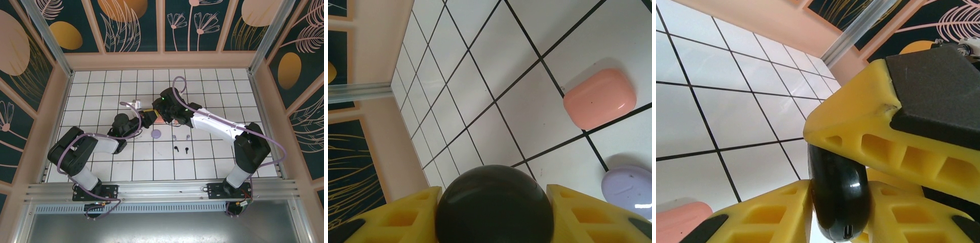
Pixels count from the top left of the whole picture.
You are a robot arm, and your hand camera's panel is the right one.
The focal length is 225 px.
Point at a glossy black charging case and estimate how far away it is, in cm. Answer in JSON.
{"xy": [838, 196], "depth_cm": 7.2}
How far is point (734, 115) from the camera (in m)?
0.313
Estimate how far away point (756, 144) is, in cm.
30.8
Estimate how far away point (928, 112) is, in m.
0.058
